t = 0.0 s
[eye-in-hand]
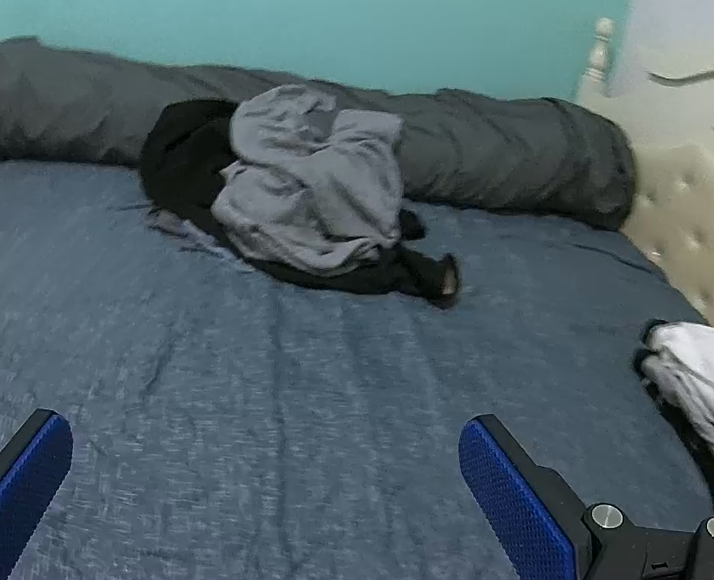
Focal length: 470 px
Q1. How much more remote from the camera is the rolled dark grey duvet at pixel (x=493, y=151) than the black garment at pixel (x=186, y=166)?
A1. about 9.5 inches

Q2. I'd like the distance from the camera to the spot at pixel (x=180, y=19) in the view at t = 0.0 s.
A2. about 38.4 inches

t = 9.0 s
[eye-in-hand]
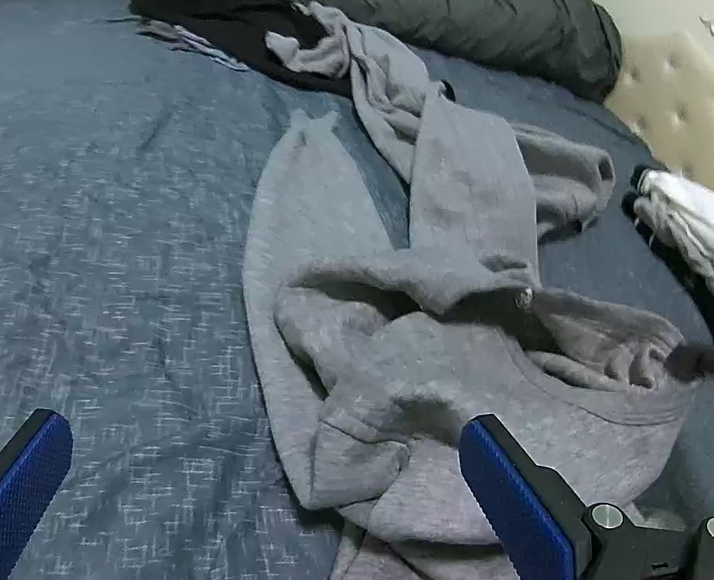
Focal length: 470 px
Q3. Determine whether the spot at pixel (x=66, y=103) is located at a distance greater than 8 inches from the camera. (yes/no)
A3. yes

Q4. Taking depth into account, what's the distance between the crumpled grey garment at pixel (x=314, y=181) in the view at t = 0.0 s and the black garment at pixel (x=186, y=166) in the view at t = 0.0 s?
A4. about 10.4 inches

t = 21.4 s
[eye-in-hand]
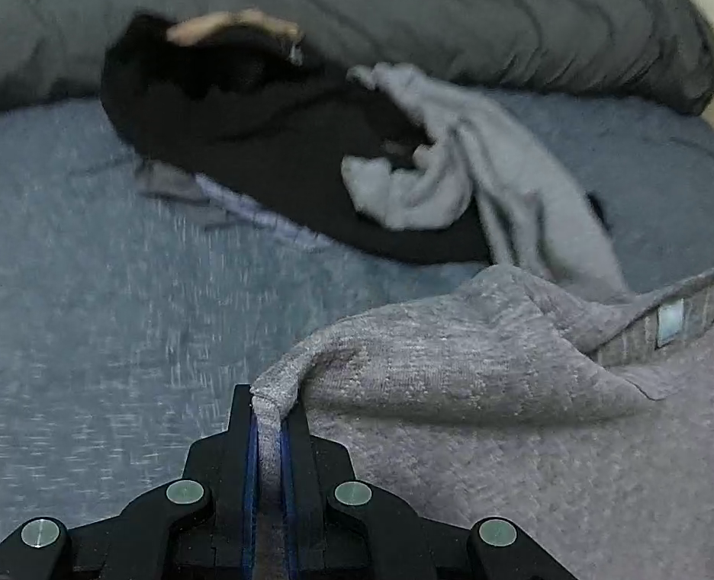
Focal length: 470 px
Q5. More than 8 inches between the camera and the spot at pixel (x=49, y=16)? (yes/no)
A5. yes

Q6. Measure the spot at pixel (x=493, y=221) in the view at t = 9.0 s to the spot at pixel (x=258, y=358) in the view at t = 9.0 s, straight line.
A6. about 12.0 inches

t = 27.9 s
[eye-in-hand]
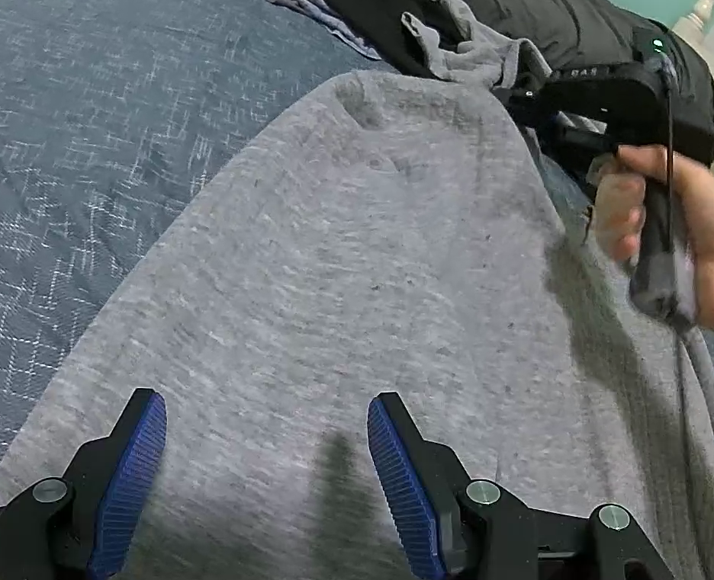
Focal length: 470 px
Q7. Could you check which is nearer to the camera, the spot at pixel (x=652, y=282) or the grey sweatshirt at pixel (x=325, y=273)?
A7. the grey sweatshirt at pixel (x=325, y=273)

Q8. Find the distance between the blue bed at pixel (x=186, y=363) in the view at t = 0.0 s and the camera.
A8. about 20.9 inches

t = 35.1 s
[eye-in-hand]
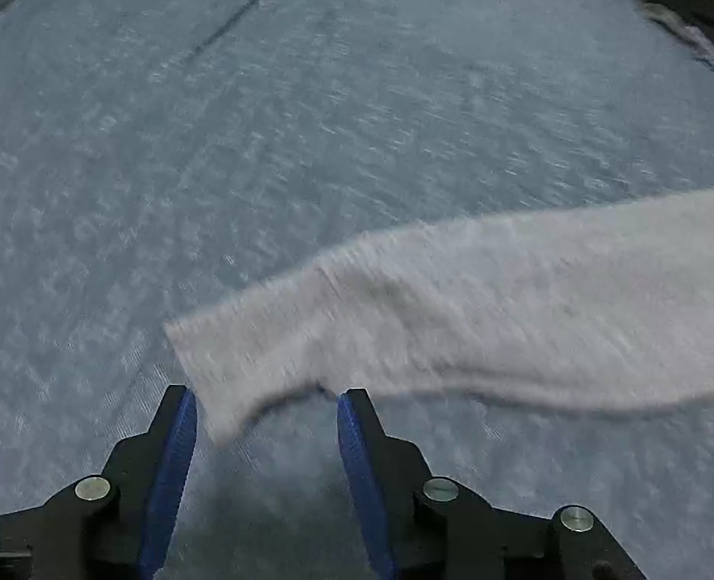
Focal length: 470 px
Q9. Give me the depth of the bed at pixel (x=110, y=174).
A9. about 10.4 inches

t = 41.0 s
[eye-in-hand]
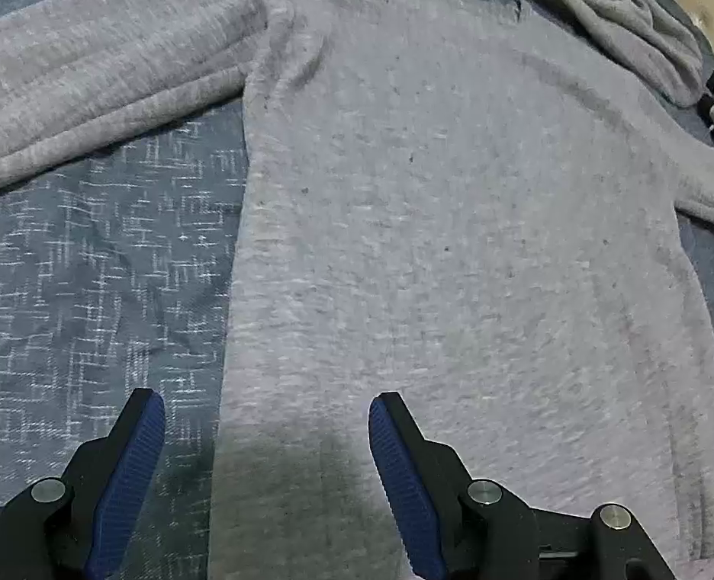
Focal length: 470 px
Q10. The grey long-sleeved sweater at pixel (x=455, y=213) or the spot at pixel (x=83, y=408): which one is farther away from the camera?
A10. the grey long-sleeved sweater at pixel (x=455, y=213)

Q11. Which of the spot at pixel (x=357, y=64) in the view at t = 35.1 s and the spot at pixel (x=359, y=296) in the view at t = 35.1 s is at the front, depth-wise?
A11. the spot at pixel (x=359, y=296) in the view at t = 35.1 s

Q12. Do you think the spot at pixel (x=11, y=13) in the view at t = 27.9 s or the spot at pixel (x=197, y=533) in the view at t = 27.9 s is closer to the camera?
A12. the spot at pixel (x=197, y=533) in the view at t = 27.9 s

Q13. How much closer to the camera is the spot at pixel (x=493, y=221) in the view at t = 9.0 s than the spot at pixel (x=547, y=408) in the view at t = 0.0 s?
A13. 5.1 inches

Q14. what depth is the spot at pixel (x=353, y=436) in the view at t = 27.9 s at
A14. about 6.2 inches

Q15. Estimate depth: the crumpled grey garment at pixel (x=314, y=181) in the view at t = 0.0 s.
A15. about 29.3 inches

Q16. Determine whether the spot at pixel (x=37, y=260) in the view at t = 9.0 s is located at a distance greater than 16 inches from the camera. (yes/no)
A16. no

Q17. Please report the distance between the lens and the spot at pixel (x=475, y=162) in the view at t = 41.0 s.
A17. about 12.2 inches

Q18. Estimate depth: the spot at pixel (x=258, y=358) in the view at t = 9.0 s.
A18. about 12.5 inches

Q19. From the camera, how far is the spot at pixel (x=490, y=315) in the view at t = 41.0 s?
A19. about 10.6 inches

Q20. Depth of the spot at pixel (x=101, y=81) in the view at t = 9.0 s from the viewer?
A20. about 19.6 inches

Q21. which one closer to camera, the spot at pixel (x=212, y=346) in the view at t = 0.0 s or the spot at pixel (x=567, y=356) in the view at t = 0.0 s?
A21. the spot at pixel (x=212, y=346) in the view at t = 0.0 s

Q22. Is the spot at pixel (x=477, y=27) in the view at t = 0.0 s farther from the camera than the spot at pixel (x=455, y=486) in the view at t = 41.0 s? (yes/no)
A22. yes

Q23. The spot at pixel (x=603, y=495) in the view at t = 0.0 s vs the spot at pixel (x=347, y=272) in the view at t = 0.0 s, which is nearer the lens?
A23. the spot at pixel (x=603, y=495) in the view at t = 0.0 s

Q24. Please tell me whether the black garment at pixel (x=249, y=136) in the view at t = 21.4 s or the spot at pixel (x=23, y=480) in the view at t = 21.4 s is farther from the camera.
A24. the black garment at pixel (x=249, y=136) in the view at t = 21.4 s

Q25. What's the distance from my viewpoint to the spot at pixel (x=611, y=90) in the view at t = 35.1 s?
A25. about 14.8 inches

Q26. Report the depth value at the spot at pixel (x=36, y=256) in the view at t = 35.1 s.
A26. about 9.0 inches

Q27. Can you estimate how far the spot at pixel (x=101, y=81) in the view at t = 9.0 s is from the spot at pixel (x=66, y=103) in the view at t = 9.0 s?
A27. about 2.9 inches

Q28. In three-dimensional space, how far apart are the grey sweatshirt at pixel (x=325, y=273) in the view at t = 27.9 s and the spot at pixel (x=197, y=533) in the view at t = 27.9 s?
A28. about 4.4 inches

